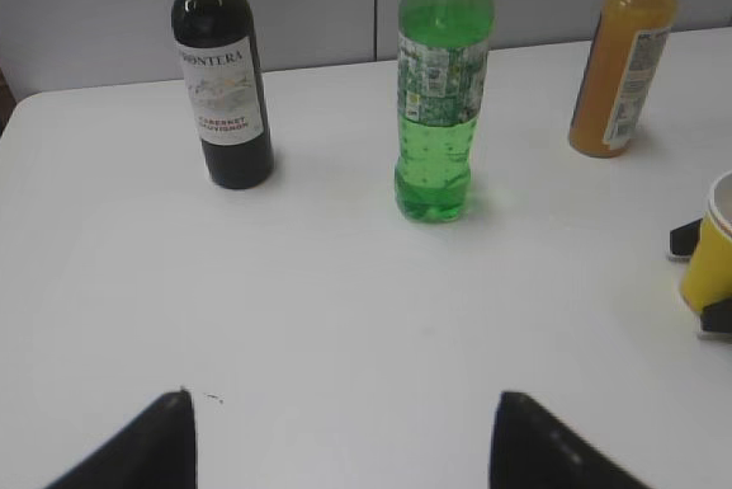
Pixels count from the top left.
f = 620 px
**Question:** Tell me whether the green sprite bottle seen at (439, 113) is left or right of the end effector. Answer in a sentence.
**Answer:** The side of the gripper that the green sprite bottle seen at (439, 113) is on is the right.

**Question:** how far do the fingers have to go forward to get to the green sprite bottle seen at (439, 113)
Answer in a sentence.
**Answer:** The approach depth from the fingertips to the green sprite bottle seen at (439, 113) is about 31.6 cm.

